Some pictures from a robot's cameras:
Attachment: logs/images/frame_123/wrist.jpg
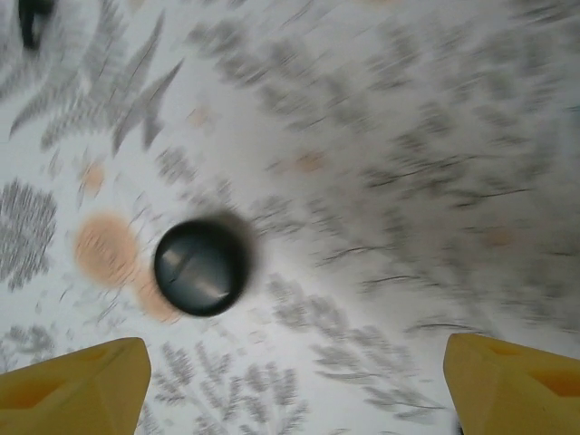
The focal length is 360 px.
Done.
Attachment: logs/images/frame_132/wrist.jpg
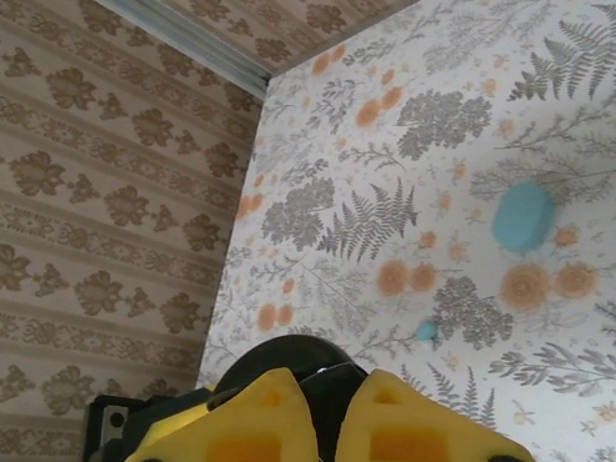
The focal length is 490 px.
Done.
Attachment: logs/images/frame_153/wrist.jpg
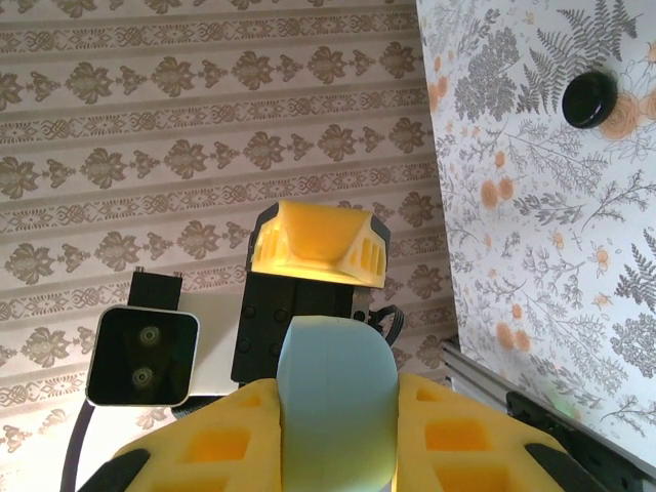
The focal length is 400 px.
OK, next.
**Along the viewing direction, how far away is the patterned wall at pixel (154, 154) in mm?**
I'd estimate 684 millimetres.

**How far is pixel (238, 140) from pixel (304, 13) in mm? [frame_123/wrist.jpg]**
That's roughly 71 millimetres.

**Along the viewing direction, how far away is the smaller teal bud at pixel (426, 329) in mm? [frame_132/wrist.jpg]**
The smaller teal bud at pixel (426, 329) sits about 462 millimetres away.

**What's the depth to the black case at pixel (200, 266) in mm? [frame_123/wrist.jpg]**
It's 170 millimetres away.

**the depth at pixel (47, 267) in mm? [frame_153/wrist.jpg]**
Estimated at 659 millimetres.

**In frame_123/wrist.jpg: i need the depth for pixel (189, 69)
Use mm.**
185 millimetres or so.

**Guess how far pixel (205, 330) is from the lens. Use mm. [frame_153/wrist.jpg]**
Approximately 194 millimetres.

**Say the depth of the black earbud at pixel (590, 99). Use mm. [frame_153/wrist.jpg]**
The camera is 349 millimetres from the black earbud at pixel (590, 99).

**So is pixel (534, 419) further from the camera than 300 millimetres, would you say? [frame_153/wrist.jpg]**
yes

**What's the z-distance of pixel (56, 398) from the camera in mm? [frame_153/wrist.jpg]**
Roughly 669 millimetres.

